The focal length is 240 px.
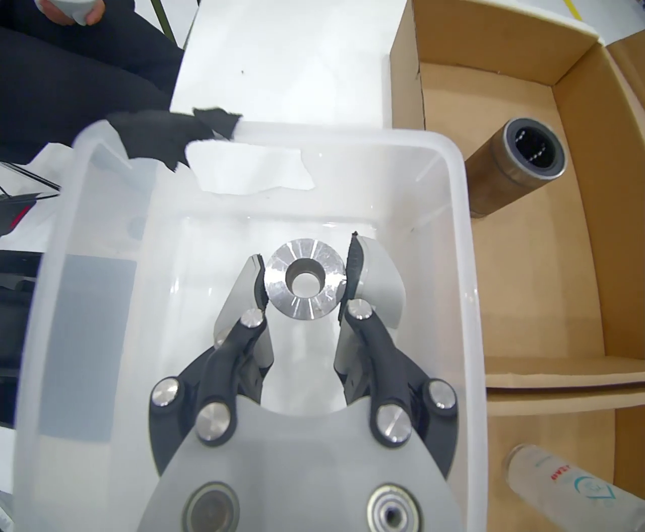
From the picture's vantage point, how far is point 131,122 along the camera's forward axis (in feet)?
0.375

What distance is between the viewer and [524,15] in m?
0.192

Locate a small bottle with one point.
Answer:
(555, 482)

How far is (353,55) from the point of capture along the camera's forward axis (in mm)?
257

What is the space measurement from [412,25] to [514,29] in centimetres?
12.4

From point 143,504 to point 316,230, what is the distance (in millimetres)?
246

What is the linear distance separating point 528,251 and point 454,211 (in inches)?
6.27

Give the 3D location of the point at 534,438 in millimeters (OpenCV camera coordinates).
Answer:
(178, 146, 172)

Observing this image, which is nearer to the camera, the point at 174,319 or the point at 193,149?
the point at 193,149

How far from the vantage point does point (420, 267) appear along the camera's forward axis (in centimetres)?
14.1

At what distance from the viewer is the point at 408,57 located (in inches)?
7.56

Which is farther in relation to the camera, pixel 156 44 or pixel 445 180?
pixel 156 44

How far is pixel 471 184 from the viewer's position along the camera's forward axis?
0.611 ft

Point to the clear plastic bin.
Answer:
(457,243)

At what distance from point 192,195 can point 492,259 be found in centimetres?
25.5

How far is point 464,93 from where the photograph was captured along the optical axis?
24.4 centimetres

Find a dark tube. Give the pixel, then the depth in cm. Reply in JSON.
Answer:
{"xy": [513, 160], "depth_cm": 14.8}

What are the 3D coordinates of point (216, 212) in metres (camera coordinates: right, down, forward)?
(-0.084, -0.038, 0.209)

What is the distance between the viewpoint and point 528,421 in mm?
175

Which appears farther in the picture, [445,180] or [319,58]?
[319,58]

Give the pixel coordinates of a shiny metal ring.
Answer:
[323,296]
